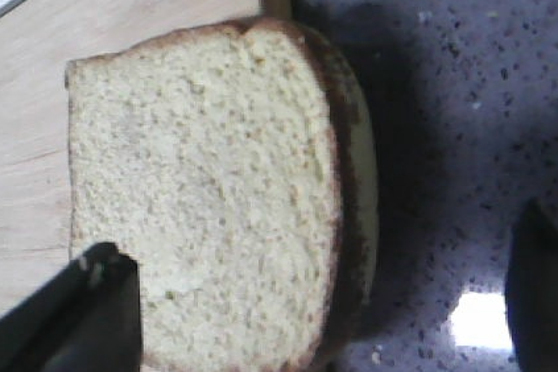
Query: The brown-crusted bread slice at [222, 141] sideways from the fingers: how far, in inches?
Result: Looks like 1.1 inches left.
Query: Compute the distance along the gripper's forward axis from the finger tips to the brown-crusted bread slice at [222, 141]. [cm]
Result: The brown-crusted bread slice at [222, 141] is 8.2 centimetres ahead.
